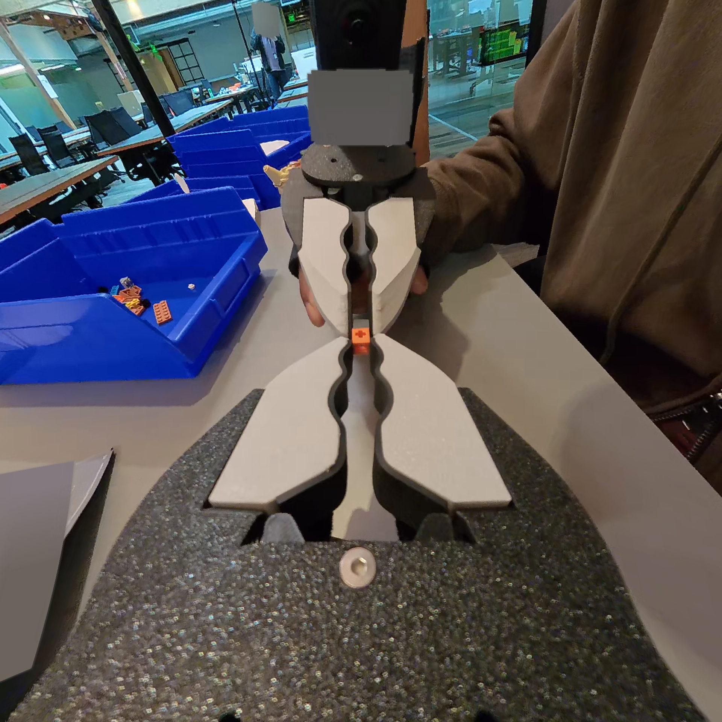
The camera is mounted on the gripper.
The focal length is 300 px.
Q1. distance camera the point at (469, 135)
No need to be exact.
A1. The point at (469, 135) lies at roughly 132 in from the camera.

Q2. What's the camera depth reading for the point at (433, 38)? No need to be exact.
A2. By my estimate, the point at (433, 38) is 168 in from the camera.

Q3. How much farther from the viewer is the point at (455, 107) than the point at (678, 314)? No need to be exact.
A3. Depth-wise, the point at (455, 107) exceeds the point at (678, 314) by 158 in.

